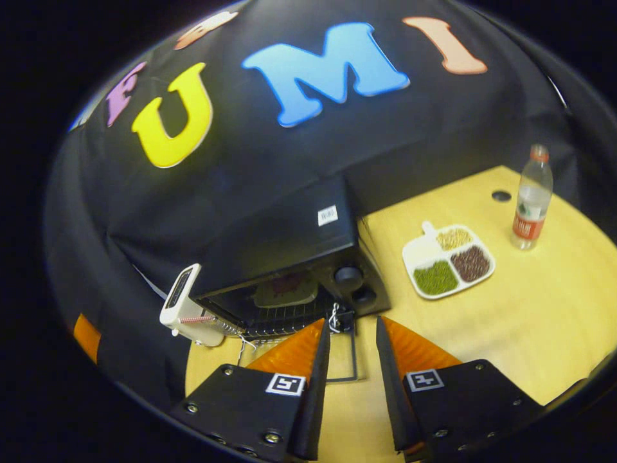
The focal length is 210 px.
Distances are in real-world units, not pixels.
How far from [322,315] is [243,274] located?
15.9cm

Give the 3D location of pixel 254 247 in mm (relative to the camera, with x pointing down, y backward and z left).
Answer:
(31, -353, 95)

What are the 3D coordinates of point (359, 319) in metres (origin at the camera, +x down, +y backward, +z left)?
(0.186, -0.341, -0.089)

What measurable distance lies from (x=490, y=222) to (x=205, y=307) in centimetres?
63.1

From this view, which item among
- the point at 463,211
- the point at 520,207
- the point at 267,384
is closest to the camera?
the point at 267,384

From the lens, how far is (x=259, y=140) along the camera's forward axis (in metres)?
0.413

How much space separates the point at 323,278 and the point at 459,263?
25.5cm

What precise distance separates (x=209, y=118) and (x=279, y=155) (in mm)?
218

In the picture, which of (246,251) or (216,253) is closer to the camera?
(246,251)

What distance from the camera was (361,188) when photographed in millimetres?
478

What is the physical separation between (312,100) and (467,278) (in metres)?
0.495

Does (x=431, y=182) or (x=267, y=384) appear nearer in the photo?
(x=267, y=384)

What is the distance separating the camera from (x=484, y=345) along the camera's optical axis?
0.168 metres

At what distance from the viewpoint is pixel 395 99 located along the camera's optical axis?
325mm

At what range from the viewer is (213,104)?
355 millimetres

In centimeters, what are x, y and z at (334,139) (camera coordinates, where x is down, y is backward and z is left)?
(-22.8, -40.3, -4.8)

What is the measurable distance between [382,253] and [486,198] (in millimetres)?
327

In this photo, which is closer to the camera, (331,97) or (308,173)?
(331,97)

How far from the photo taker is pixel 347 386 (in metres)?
0.242

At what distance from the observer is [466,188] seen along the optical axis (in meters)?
0.433

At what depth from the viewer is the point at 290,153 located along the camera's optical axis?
0.430 m

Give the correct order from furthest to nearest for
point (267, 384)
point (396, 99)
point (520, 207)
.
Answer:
point (396, 99) > point (520, 207) > point (267, 384)

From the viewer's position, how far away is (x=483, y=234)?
31.3 cm
